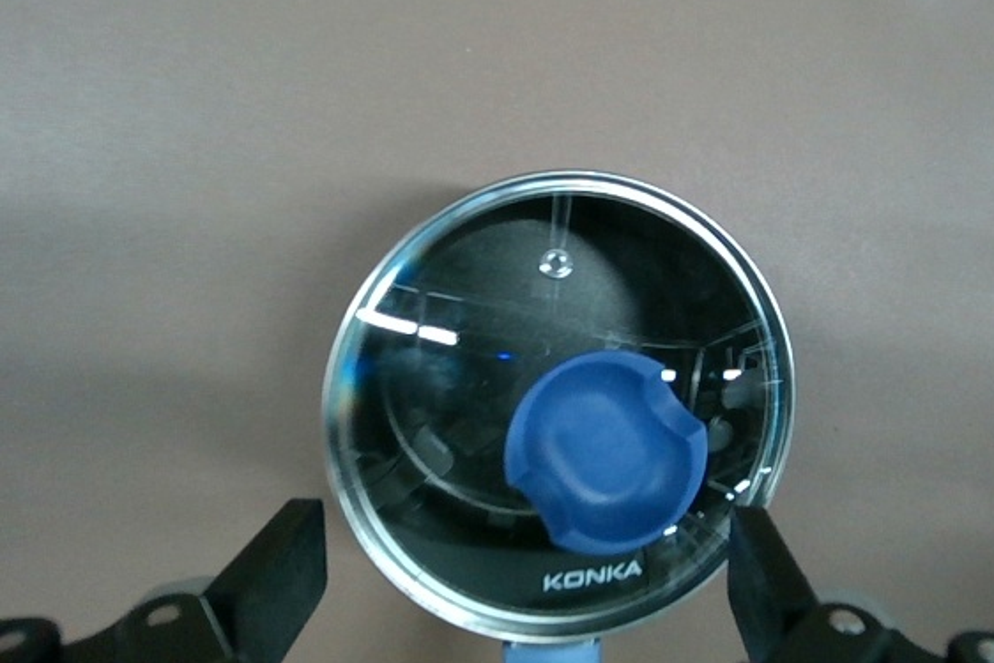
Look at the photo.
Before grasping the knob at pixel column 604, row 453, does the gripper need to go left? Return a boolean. false
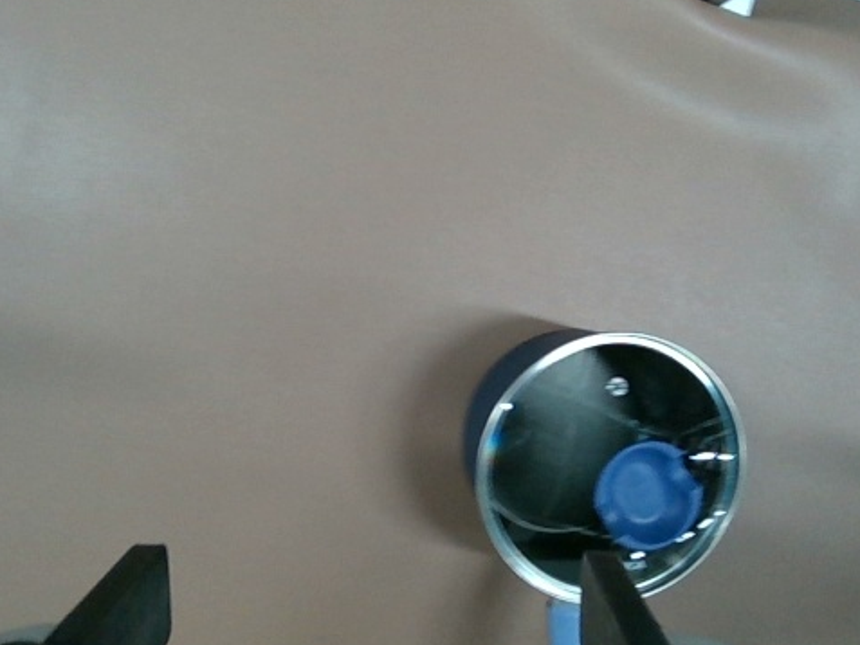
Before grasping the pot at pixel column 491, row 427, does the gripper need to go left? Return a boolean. false
